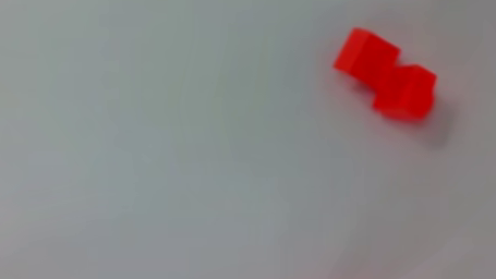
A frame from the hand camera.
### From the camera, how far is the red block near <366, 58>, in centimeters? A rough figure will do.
23

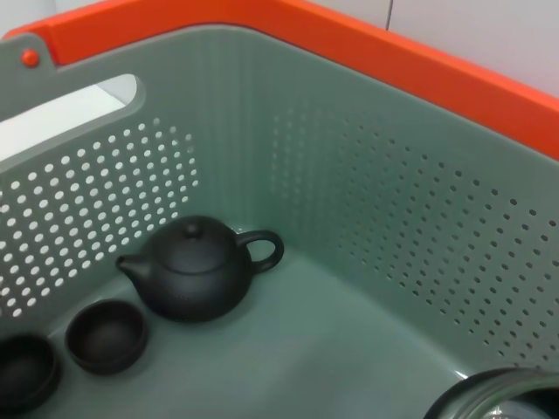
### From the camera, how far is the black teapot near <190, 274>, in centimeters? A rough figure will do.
34

